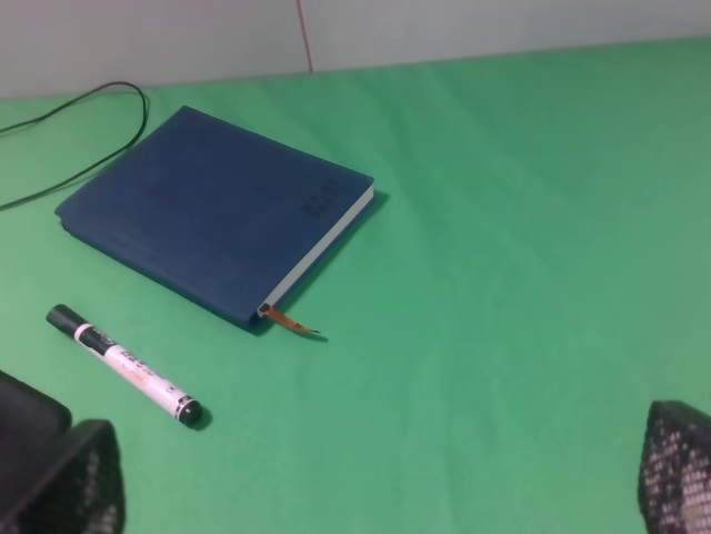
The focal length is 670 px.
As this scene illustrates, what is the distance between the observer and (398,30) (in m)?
0.629

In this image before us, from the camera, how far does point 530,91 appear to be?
0.607m

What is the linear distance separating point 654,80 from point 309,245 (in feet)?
1.149

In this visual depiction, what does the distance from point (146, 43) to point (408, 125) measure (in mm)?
261

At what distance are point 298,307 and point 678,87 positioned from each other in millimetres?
387

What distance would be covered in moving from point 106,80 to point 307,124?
0.219 meters

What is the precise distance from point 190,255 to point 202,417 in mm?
128

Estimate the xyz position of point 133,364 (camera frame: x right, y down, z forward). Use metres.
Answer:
(-0.142, 0.061, 0.432)

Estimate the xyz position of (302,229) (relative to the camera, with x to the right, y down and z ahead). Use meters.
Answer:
(-0.040, -0.029, 0.494)

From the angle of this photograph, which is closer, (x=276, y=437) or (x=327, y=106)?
(x=276, y=437)

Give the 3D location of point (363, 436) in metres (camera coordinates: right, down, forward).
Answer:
(0.004, 0.098, 0.397)

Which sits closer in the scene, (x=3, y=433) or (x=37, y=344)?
(x=3, y=433)

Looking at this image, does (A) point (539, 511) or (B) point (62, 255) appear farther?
(B) point (62, 255)

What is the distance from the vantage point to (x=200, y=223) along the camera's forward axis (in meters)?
0.513

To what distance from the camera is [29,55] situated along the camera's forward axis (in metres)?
0.650

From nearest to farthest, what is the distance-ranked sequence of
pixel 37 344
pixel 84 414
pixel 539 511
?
pixel 539 511
pixel 84 414
pixel 37 344

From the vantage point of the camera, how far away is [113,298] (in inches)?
19.38

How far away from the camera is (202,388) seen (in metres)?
0.432

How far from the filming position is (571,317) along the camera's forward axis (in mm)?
438

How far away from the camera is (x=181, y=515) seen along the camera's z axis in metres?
0.378

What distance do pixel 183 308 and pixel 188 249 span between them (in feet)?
0.150

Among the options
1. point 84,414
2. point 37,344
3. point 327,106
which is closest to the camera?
point 84,414

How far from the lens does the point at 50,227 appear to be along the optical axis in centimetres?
55.3
